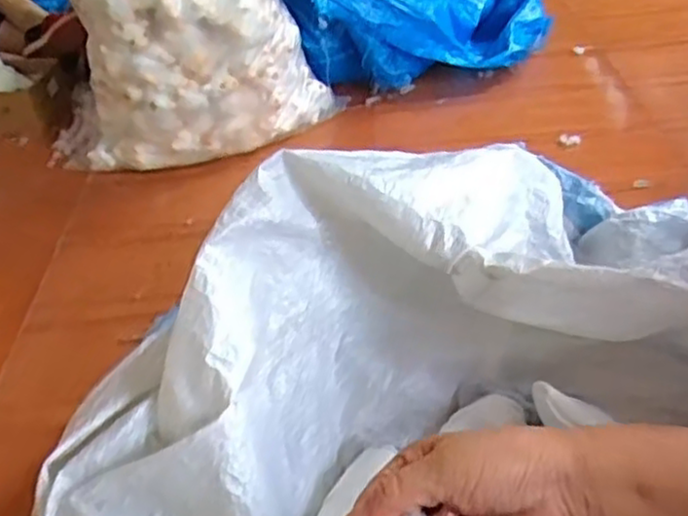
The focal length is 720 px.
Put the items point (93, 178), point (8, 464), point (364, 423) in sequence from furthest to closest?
point (93, 178)
point (8, 464)
point (364, 423)

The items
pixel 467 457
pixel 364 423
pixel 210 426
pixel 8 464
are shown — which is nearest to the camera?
pixel 467 457

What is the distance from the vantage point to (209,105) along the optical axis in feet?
4.38

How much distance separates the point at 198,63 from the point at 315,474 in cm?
79.0

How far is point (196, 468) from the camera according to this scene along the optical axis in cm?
73.2

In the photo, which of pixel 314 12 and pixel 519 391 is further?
pixel 314 12

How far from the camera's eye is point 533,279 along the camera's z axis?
0.75 m

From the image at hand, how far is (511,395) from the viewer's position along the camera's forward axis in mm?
918

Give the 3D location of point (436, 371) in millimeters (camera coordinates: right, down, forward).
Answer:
(122, 147, 936)

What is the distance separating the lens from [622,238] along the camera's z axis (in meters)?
0.99

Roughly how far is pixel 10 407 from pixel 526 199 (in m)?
0.78

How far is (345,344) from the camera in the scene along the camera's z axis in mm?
919

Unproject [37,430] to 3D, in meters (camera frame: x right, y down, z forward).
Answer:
(-0.403, 0.228, 1.028)

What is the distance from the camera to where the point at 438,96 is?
5.286ft

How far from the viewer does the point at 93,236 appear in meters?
1.36

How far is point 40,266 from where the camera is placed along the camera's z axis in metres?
1.37

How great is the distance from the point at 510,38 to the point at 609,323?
953mm

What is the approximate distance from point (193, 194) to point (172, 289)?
0.805 feet

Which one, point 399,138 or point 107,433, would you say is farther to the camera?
point 399,138

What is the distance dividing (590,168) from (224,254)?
2.774 feet

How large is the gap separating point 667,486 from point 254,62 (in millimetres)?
1129

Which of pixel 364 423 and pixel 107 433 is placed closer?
pixel 107 433

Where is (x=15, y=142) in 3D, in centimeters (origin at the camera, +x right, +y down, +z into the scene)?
(-68.5, -24.6, 159.5)
